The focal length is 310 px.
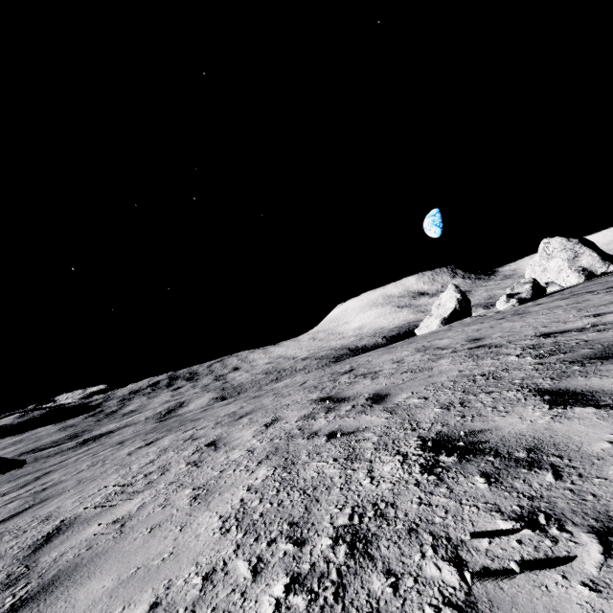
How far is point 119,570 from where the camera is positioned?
6.54 feet

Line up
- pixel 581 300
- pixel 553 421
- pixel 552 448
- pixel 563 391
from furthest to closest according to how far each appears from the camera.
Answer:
pixel 581 300, pixel 563 391, pixel 553 421, pixel 552 448

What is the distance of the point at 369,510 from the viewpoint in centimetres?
175

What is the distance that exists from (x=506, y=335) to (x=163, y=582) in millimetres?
6705

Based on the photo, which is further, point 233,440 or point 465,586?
point 233,440

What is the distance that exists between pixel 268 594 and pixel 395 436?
62.8 inches

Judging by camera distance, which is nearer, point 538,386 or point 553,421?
point 553,421

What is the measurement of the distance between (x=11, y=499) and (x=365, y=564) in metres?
8.39

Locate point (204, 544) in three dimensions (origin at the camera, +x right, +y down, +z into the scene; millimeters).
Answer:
(-649, 1515, 1951)

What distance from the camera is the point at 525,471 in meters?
1.61

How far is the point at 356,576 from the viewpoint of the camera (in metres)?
1.32

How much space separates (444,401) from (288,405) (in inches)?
162

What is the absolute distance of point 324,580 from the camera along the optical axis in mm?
1354

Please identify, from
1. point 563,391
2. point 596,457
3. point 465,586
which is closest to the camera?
point 465,586

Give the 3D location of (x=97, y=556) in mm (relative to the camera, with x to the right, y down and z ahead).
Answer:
(-1590, 1895, 2328)

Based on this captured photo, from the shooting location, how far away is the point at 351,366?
11.8 m

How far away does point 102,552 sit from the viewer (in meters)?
2.37

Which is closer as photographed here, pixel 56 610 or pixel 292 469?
pixel 56 610

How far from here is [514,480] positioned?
5.15 ft

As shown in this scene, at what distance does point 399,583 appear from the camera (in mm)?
1211

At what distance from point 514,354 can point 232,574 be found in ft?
14.2

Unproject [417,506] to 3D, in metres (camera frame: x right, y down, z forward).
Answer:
(0.59, 1.07, 1.64)

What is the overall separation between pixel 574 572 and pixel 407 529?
647 millimetres
